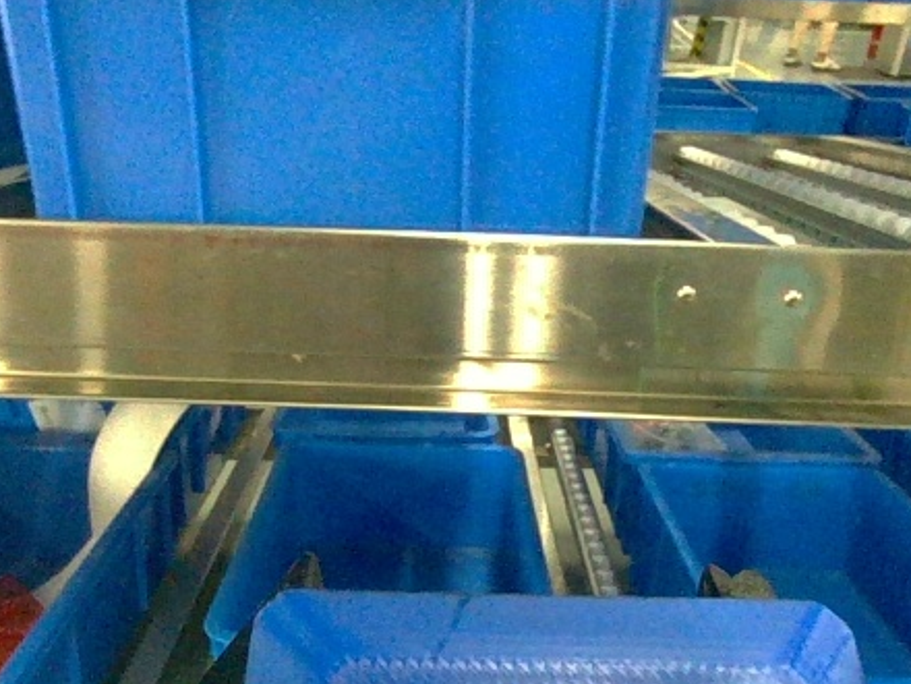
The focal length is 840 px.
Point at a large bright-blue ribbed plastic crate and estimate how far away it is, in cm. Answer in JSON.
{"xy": [251, 61], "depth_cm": 39.5}
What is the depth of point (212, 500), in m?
1.283
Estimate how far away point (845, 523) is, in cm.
113.7
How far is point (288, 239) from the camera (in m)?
0.414
